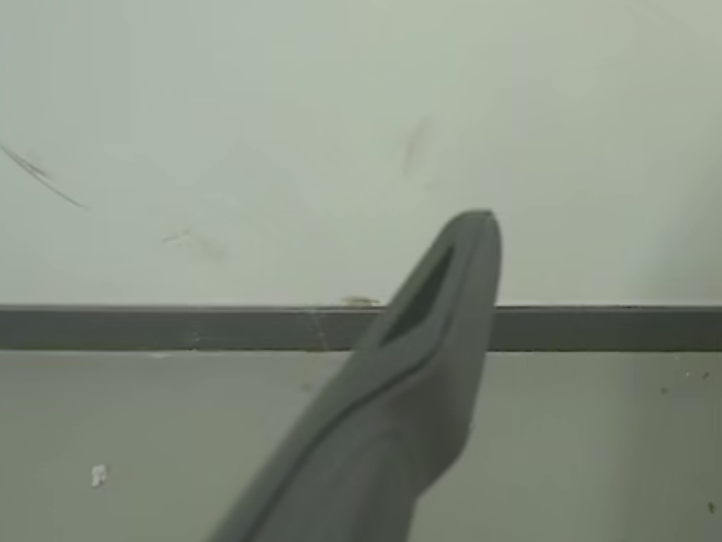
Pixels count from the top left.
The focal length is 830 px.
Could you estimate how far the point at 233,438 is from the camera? 24.9 inches
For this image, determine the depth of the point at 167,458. 25.0 inches
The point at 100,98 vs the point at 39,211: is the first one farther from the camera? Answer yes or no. No
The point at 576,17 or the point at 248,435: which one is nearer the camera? The point at 576,17
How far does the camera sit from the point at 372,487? 3.1 inches
